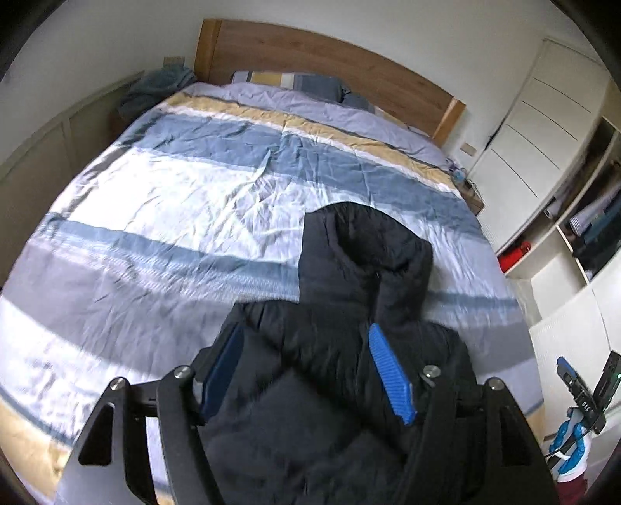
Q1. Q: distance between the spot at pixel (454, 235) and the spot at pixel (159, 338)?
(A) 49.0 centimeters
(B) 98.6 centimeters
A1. (B)

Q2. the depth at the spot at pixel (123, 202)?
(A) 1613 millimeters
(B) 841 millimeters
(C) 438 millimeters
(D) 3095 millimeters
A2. (C)

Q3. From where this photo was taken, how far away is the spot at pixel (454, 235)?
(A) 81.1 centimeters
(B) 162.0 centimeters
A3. (A)

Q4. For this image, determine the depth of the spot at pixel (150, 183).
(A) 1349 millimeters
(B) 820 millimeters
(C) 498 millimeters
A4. (C)

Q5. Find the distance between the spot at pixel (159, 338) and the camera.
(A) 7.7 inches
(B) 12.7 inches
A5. (B)

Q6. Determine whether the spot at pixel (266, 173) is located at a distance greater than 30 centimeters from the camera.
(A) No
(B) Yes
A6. (B)

